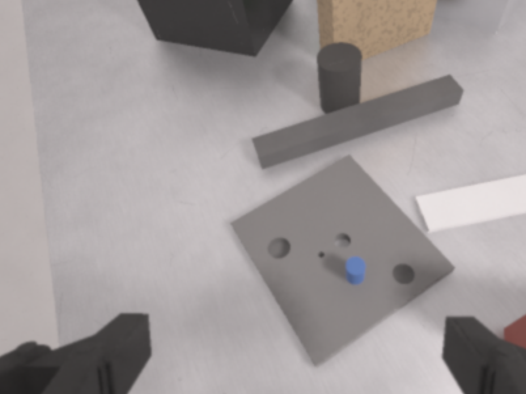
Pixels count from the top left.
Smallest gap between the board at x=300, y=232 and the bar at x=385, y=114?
18 millimetres
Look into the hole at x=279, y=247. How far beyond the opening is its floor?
7 millimetres
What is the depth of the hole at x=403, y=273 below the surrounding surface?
7 millimetres
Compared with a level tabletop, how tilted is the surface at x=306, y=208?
0 degrees
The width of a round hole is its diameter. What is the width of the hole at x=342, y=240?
10 millimetres
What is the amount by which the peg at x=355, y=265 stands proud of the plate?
17 millimetres
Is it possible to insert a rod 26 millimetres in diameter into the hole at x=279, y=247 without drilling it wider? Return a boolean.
false
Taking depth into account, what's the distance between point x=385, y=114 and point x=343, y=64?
48 millimetres
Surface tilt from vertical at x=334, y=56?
90 degrees
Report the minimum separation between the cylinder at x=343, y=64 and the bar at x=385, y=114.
4 millimetres
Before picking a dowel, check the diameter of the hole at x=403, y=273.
13 millimetres
